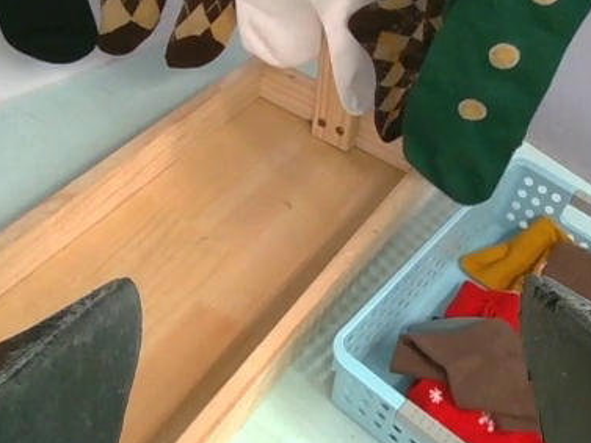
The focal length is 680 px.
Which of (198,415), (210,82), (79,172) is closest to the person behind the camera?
(198,415)

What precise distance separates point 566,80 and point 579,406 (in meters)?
0.736

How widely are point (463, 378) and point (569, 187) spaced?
0.228m

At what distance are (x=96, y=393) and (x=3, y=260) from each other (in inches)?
18.24

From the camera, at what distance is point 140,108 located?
74.1 cm

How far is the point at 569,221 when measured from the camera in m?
0.617

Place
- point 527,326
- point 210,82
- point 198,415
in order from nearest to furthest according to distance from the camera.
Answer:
1. point 527,326
2. point 198,415
3. point 210,82

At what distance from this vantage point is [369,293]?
60.5cm

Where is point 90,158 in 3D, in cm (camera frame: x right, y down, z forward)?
(-20.3, -6.2, 68.1)

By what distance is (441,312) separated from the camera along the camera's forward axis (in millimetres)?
594

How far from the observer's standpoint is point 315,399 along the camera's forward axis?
52.7 centimetres

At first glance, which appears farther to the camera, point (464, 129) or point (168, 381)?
point (168, 381)

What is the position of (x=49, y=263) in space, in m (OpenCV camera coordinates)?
(-0.207, 0.036, 0.582)

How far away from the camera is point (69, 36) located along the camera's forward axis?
1.905 feet

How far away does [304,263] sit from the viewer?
0.608 meters

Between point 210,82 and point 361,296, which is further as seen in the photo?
point 210,82

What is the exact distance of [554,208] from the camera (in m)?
0.620

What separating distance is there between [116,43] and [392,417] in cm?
40.0

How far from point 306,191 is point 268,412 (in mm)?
235

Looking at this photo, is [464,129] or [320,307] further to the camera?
[320,307]

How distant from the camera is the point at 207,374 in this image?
1.726 feet

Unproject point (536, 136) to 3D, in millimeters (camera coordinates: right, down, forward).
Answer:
(305, -107, 829)

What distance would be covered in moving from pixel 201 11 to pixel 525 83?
0.314 meters
